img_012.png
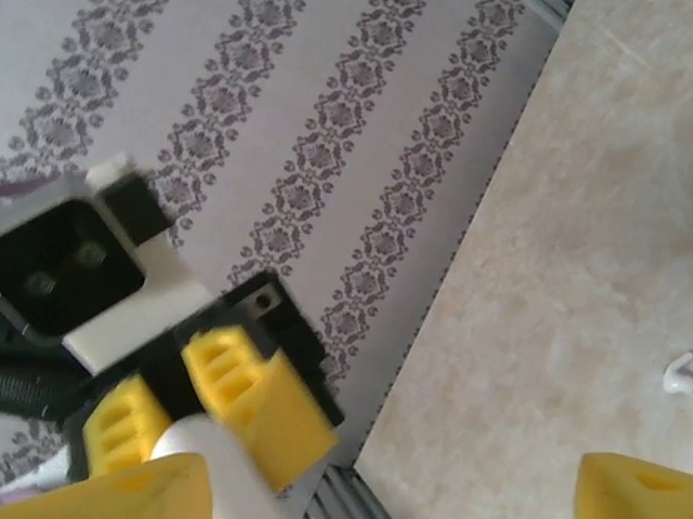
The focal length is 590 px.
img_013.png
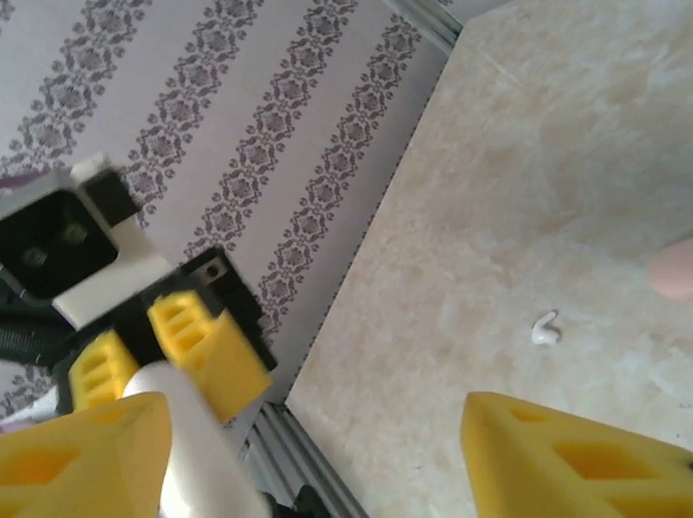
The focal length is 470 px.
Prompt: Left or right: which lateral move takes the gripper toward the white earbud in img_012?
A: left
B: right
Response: B

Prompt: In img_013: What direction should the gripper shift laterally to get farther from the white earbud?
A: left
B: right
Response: A

